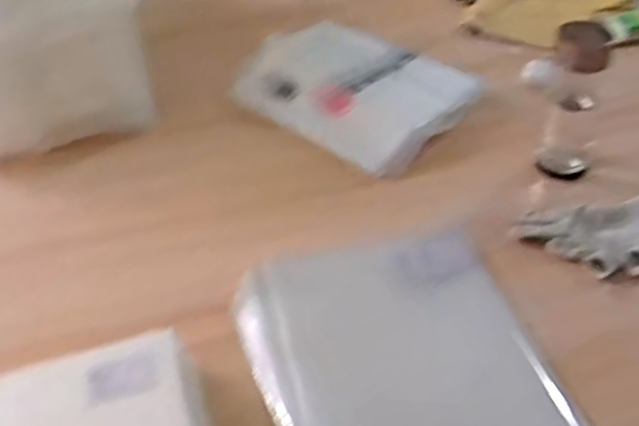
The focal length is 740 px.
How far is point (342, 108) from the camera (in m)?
1.027
